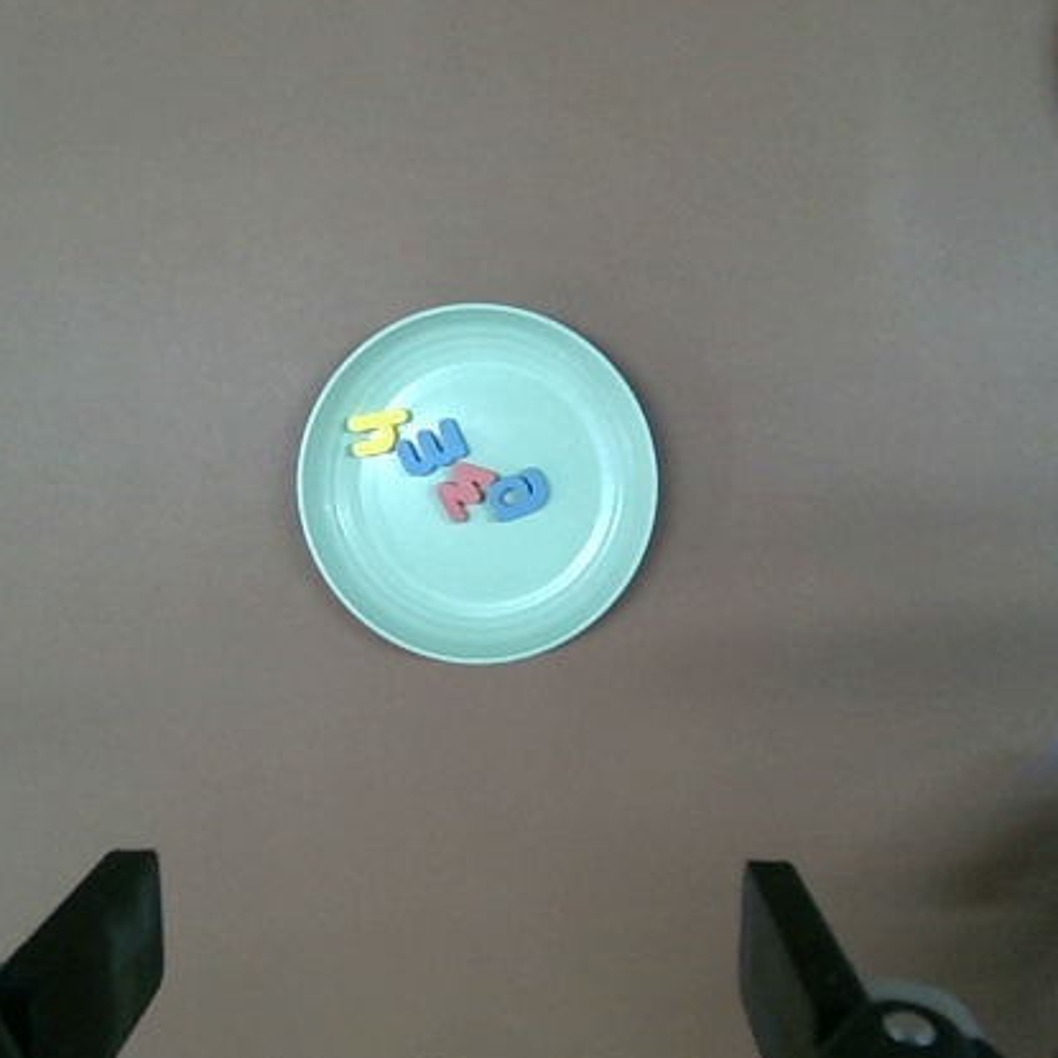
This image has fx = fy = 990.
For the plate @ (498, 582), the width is 20 cm.
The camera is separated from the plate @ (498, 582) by 57 cm.
